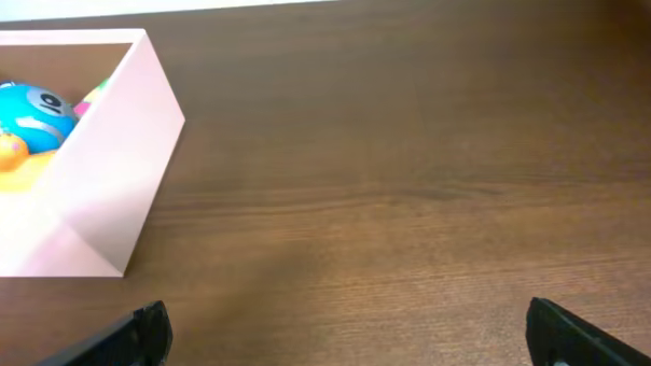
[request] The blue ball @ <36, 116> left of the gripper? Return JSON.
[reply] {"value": true}
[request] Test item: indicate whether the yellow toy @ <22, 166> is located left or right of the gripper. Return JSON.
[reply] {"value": "left"}
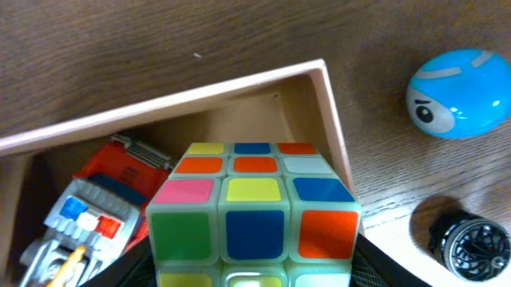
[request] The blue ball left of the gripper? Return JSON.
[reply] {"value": false}
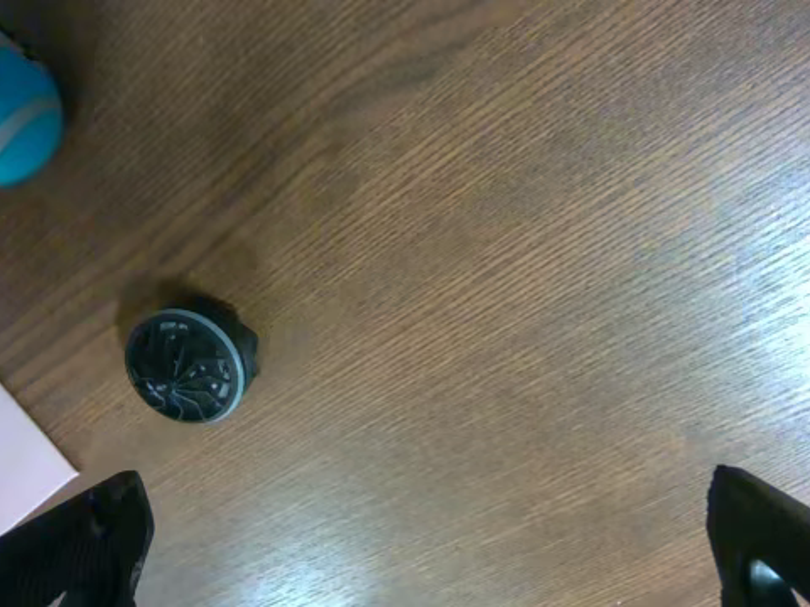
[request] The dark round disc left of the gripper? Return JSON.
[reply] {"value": true}
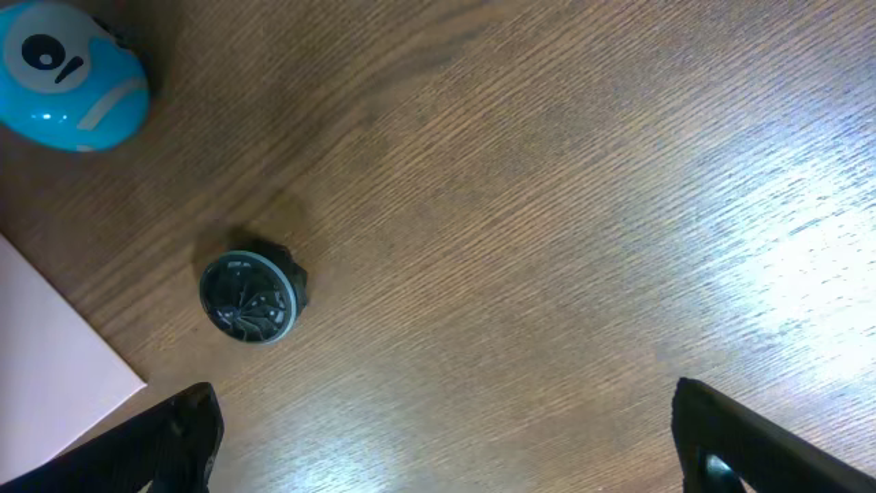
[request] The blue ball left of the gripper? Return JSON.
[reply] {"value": true}
